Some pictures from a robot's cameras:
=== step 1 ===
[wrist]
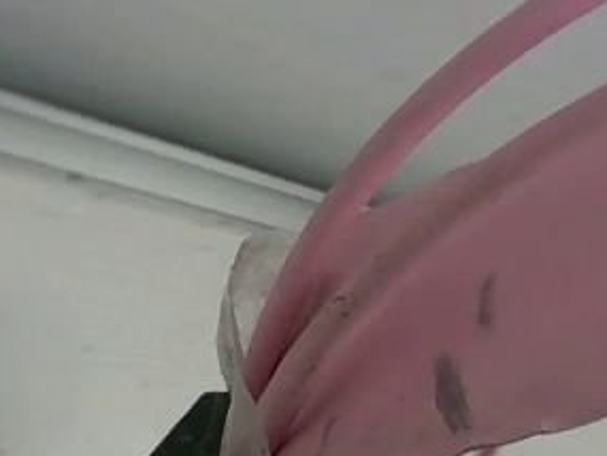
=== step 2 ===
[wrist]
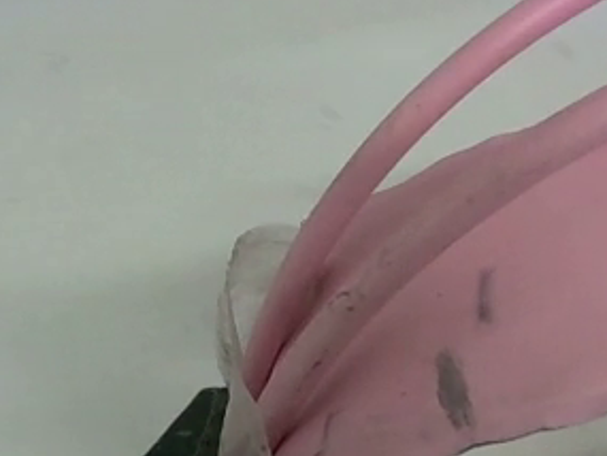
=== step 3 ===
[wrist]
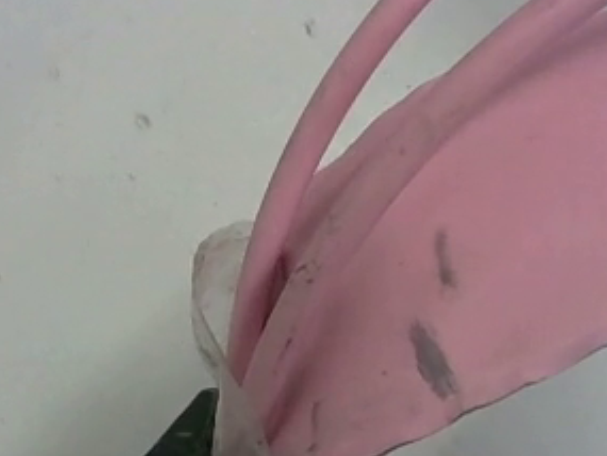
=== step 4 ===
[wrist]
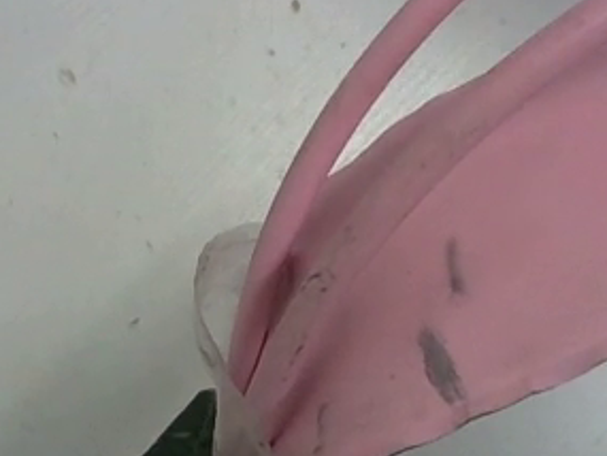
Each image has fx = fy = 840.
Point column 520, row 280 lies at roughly 9.7 cm from the camera.
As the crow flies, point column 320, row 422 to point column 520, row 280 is 2.9 cm.
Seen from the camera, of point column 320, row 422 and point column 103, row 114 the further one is point column 103, row 114.
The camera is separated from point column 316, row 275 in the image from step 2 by 11.0 cm.
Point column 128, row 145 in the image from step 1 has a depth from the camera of 58.4 cm.
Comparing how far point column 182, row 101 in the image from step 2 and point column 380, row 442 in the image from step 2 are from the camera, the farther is point column 182, row 101 in the image from step 2.
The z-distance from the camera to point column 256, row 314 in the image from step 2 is 11.4 cm.
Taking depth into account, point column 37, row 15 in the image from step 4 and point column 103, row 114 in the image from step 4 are 5.1 cm apart.
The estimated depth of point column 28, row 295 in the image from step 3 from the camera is 37.9 cm.
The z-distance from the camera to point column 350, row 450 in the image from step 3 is 9.9 cm.
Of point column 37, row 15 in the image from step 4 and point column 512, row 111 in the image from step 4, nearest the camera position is point column 512, row 111 in the image from step 4.
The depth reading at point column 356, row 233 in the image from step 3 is 10.8 cm.
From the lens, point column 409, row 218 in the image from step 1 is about 10.8 cm away.
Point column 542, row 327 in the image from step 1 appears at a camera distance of 9.6 cm.
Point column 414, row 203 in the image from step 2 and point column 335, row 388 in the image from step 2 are 2.6 cm apart.
